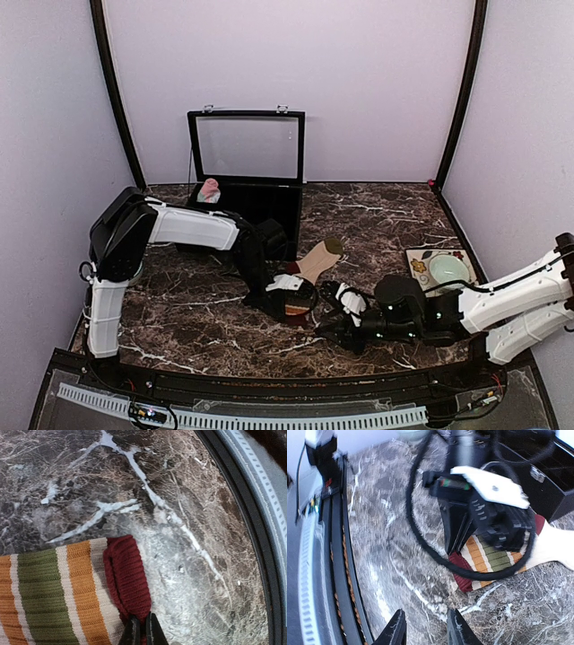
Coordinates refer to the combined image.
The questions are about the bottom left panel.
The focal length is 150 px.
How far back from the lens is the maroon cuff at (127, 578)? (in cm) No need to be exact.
9cm

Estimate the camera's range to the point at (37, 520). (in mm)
91mm

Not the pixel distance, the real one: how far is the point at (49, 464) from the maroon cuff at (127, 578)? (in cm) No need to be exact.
11cm

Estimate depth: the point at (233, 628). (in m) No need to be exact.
0.12m

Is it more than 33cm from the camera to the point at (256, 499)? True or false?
false

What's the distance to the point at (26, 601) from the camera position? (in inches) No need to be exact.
3in

